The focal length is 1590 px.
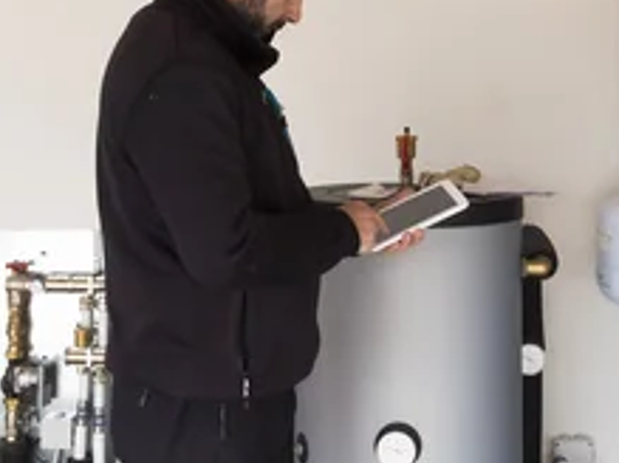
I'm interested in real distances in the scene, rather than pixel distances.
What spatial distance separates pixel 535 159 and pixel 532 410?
0.69 meters

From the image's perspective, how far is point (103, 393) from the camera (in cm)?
414

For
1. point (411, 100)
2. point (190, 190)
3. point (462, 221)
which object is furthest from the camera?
point (411, 100)

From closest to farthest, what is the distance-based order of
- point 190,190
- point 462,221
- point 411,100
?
1. point 190,190
2. point 462,221
3. point 411,100

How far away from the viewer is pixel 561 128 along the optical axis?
12.6 ft

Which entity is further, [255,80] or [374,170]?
[374,170]

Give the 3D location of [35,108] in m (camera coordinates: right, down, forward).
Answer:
(-0.67, -0.30, 3.97)

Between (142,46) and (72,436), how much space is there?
2.16 meters

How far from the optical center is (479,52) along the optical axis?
3.86 meters

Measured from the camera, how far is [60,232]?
13.5 feet

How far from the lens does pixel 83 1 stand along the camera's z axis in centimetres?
395

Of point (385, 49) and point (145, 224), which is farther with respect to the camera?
point (385, 49)

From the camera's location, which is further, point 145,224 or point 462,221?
point 462,221

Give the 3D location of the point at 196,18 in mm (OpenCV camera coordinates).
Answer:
(-154, -291, 2209)

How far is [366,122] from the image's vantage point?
3.88m

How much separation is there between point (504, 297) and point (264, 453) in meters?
0.83

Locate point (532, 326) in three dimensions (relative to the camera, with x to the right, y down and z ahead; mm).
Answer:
(469, 198, 3312)

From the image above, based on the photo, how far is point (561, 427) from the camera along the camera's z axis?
3905 millimetres

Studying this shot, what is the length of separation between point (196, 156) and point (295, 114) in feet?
6.09

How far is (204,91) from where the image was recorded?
6.85 feet

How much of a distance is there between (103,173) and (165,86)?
0.17 meters

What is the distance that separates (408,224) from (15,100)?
1.79m

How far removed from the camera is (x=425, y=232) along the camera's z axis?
271 centimetres
